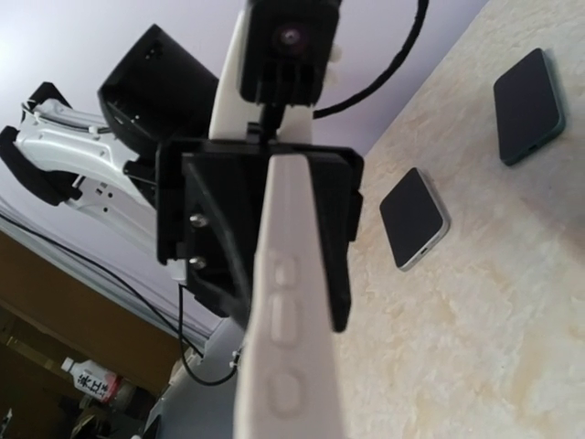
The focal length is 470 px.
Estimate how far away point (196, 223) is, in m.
0.198
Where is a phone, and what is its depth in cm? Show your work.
Position in the image: (415, 219)
Edge pixels: (388, 240), (435, 194)
Span in the image = √((435 - 388)² + (240 - 194)²) = 66 px
Physical span ≈ 7.5 cm
Depth = focal length · physical span / span in the image = 470 · 7.5 / 66 = 53.4 cm
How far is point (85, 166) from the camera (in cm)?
39.7
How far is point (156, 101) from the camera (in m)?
0.258
